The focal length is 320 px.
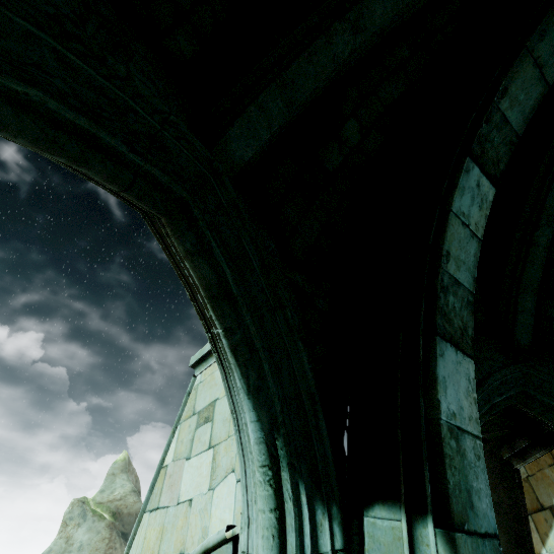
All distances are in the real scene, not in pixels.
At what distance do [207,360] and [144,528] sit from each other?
182 cm

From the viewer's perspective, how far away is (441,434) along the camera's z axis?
59.8 inches

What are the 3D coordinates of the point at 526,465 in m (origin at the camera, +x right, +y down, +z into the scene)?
(3.48, 2.66, 4.52)

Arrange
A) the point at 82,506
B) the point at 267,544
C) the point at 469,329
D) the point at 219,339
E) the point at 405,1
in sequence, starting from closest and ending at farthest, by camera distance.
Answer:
the point at 267,544
the point at 219,339
the point at 469,329
the point at 405,1
the point at 82,506

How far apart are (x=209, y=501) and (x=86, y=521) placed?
4579 cm

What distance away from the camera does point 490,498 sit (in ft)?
5.11

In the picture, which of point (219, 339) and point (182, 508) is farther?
point (182, 508)

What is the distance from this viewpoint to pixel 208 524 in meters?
2.39

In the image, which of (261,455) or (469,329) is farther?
(469,329)

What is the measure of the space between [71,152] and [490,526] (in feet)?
7.75

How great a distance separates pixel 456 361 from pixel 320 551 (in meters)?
1.19

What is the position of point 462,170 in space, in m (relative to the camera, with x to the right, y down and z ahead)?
(1.22, -0.69, 2.25)

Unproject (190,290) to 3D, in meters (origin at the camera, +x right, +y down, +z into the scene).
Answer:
(-0.52, 0.09, 1.92)

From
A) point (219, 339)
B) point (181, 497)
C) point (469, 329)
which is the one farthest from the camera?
point (181, 497)

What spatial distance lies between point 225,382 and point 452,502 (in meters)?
1.25

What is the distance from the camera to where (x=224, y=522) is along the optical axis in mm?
2258

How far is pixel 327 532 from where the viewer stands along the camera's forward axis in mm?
1447

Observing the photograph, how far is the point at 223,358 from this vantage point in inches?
73.2

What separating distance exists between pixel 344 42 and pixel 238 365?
2.00 m

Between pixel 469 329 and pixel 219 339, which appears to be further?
pixel 469 329

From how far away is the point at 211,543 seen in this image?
6.92ft

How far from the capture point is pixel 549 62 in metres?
2.45

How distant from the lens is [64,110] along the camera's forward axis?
1.08 metres
